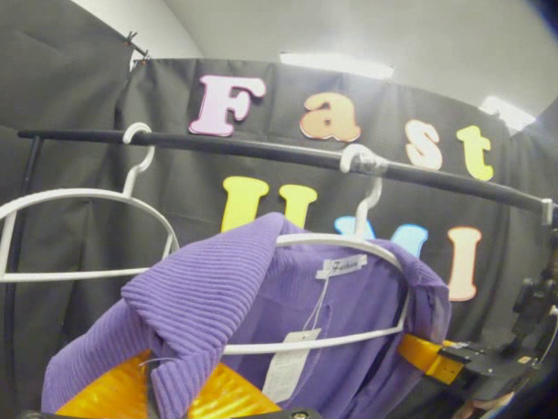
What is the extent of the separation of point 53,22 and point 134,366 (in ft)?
4.232

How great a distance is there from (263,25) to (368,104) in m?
2.079

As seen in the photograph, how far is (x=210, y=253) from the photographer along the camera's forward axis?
0.163 meters

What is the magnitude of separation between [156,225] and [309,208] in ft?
1.809

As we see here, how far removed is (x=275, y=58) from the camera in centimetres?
304.0

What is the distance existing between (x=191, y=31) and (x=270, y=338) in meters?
3.364

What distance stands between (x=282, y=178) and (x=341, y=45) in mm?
2462

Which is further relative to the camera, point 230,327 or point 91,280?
point 91,280

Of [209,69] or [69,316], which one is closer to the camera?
[69,316]

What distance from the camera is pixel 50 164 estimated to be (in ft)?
2.496

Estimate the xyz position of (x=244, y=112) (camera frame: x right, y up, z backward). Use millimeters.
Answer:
(-120, 446, -1129)

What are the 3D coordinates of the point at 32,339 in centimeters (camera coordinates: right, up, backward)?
(-77.9, -55.0, -64.0)

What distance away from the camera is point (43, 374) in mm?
655

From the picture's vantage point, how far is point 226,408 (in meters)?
0.084

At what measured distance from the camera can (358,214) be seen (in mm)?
269

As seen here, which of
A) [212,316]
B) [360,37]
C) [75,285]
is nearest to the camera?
[212,316]

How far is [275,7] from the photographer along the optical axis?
2.137 metres

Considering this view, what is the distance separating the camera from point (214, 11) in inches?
86.89

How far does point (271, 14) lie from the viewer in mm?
2243

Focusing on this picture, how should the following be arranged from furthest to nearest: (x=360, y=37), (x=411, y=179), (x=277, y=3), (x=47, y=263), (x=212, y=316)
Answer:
(x=360, y=37), (x=277, y=3), (x=47, y=263), (x=411, y=179), (x=212, y=316)

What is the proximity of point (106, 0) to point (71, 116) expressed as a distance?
3.728ft

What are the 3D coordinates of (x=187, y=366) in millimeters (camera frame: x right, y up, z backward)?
(-30, -73, -100)
